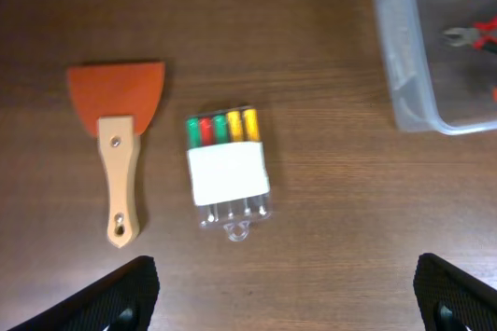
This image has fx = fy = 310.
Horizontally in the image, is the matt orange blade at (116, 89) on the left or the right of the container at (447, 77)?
left
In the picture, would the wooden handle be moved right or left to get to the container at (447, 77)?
right
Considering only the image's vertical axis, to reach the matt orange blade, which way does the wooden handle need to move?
up
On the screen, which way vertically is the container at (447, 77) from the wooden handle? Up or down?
up
